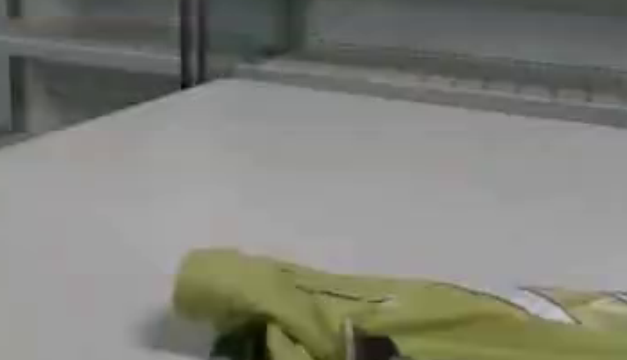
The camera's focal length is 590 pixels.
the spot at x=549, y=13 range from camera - 133 cm
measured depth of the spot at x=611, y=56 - 130 cm
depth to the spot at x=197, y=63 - 110 cm
